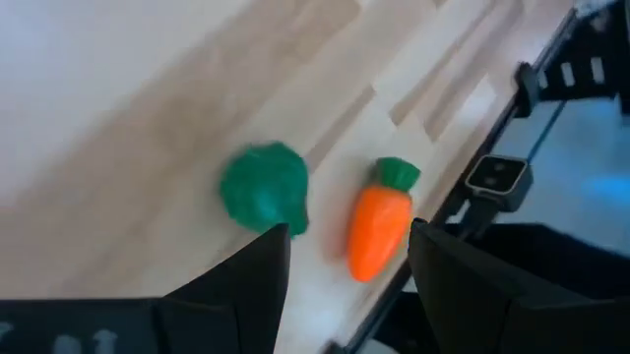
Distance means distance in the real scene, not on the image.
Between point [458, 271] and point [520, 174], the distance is 0.255 meters.
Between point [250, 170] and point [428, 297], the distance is 0.103 meters.
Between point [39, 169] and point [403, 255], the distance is 0.258 meters.
